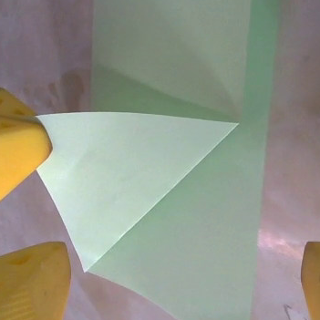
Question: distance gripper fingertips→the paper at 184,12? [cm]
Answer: 9 cm

